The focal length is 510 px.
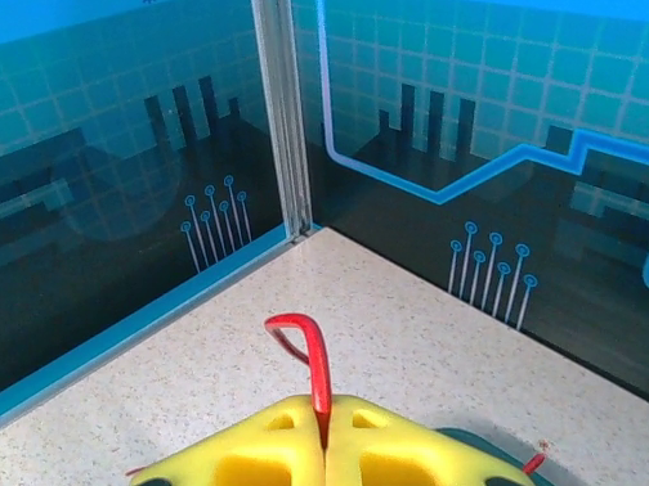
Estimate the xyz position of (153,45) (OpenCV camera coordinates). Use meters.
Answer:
(-0.217, -0.251, 0.632)

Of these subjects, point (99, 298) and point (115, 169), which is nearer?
point (115, 169)

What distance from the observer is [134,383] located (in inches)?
25.77

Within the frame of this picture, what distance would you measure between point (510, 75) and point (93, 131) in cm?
49.5

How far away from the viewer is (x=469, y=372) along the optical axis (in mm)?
635

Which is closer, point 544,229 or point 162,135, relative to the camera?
point 544,229

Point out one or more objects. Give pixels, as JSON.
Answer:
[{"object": "red cable", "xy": [314, 360]}]

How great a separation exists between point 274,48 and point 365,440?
74.6cm

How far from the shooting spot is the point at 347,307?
74.0cm

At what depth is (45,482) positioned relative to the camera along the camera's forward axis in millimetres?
555

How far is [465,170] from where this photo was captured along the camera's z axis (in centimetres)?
63.2

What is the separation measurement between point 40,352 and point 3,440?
127 millimetres

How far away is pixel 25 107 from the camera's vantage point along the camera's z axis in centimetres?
55.4

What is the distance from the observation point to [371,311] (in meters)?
0.73

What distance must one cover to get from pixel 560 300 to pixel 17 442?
67.8 centimetres

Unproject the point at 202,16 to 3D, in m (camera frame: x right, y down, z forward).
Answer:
(-0.162, -0.303, 0.663)

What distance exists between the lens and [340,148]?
0.79 m

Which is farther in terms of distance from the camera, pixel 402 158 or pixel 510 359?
pixel 402 158
